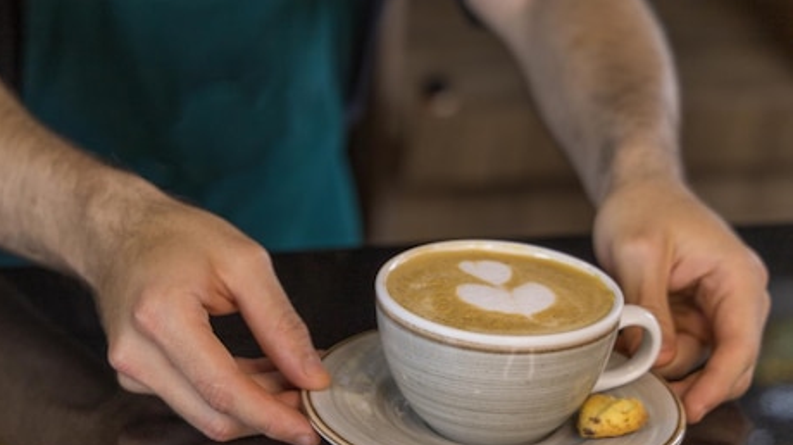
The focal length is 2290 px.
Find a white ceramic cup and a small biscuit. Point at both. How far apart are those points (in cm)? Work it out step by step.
White ceramic cup: pixel (504, 361), depth ≈ 97.8 cm
Small biscuit: pixel (609, 416), depth ≈ 102.1 cm
Gap in the image plane ≈ 5.8 cm
Depth gap = 102.1 - 97.8 = 4.3 cm
Distance = √(gap in the image plane² + depth gap²) = √(5.8² + 4.3²) = 7.2 cm
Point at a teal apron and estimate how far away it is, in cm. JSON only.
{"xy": [209, 81], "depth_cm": 170.2}
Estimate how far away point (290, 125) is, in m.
1.73
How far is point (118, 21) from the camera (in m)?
1.67
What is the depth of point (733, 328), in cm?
111.0
